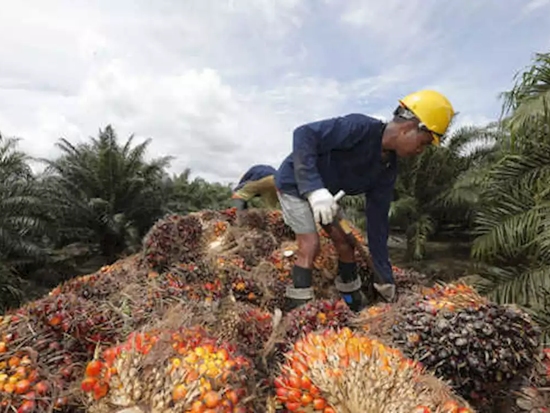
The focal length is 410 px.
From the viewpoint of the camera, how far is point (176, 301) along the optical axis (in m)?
2.69

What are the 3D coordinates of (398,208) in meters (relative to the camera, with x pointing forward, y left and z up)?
(11.73, -3.44, -0.07)

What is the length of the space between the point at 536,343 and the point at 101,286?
2732mm

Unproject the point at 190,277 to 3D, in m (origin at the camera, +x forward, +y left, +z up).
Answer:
(3.33, 0.69, -0.57)

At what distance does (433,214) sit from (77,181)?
36.2 ft

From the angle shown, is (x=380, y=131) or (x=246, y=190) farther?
(x=246, y=190)

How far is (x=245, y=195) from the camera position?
17.8ft

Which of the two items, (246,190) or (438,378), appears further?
(246,190)

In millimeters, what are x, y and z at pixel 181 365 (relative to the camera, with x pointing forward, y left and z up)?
(1430, 330, -555)

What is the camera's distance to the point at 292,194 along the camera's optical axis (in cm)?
312

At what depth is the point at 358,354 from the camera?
1519 mm

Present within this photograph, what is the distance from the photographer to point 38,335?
1656 millimetres

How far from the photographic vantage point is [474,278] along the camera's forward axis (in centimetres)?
673

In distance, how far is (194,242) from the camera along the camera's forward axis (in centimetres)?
435

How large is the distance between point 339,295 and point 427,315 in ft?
4.96

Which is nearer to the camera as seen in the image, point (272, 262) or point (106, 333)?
point (106, 333)

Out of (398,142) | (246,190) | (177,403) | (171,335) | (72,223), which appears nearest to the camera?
(177,403)

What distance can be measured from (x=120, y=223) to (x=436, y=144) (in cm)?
1004

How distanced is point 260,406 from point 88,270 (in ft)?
34.6

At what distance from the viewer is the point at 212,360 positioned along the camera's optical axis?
4.85 feet

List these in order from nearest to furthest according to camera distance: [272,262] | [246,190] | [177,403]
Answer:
1. [177,403]
2. [272,262]
3. [246,190]

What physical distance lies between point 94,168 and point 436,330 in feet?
38.5

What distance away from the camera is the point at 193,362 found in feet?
4.74
